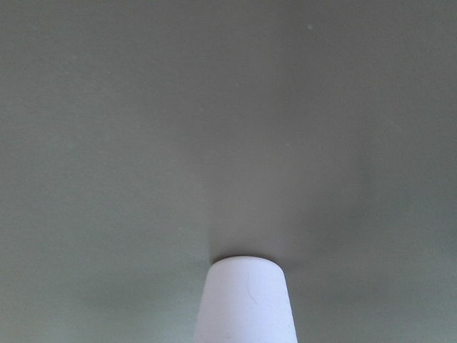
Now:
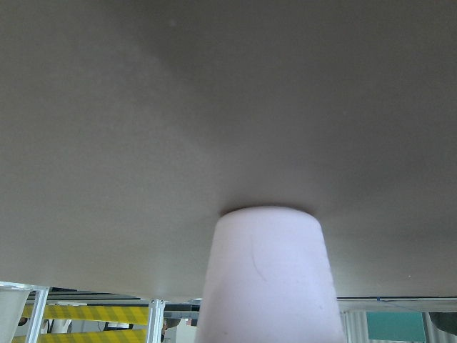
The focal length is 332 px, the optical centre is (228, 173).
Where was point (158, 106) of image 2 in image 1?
[224, 166]
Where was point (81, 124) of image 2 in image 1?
[166, 167]
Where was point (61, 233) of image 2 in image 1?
[36, 260]
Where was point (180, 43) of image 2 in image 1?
[260, 139]
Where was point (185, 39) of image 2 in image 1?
[264, 138]
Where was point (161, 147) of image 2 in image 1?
[204, 192]
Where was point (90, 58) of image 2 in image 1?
[209, 135]
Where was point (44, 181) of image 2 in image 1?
[88, 204]
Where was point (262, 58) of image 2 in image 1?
[293, 154]
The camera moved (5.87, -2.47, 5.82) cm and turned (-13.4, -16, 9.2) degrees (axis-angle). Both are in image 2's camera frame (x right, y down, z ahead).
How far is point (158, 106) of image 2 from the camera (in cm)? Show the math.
In image 1: (224, 166)
Lens distortion: small
With the camera's turn undone = (224, 166) rotated by (13.4, 16, -9.2) degrees = (313, 77)
Disparity in x = 313 − 158 = 155 px
Pixels from centre = 313 − 228 = 85 px
Depth = (focal length × move right − pixels from centre × move ahead) ÷ disparity = (332 × 5.87 − 85 × 5.82) ÷ 155 = (1948.84 − 494.7) ÷ 155 = 1454.14 ÷ 155 = 9.4 cm
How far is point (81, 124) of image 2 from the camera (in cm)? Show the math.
In image 1: (166, 167)
Lens distortion: small
With the camera's turn undone = (166, 167) rotated by (13.4, 16, -9.2) degrees = (253, 91)
Disparity in x = 253 − 81 = 172 px
Pixels from centre = 253 − 228 = 25 px
Depth = (focal length × move right − pixels from centre × move ahead) ÷ disparity = (332 × 5.87 − 25 × 5.82) ÷ 172 = (1948.84 − 145.5) ÷ 172 = 1803.34 ÷ 172 = 10.5 cm
